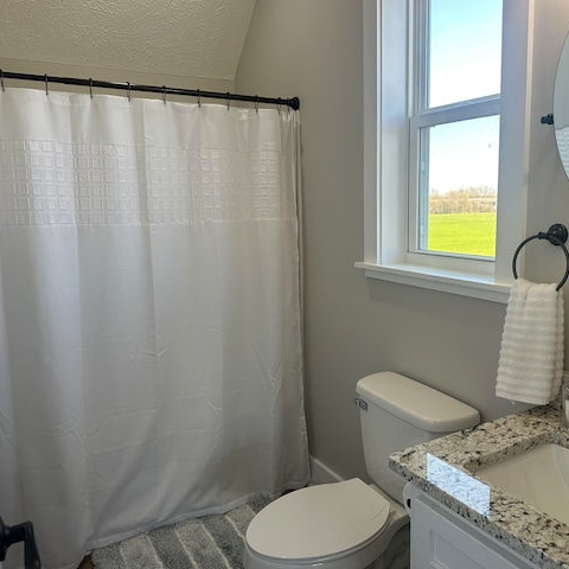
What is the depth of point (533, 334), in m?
1.288
